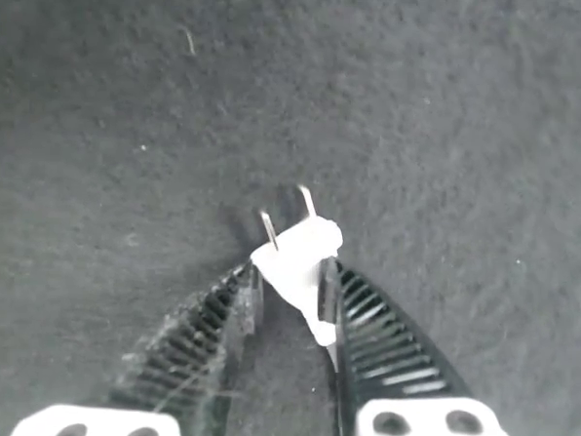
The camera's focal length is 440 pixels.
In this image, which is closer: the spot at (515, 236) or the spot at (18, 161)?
the spot at (18, 161)
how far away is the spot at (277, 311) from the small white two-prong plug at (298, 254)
about 2.1 centimetres
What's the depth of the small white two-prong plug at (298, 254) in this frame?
about 12.2 centimetres
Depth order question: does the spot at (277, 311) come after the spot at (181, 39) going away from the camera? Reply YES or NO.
YES
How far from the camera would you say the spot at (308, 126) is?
about 11.4 centimetres
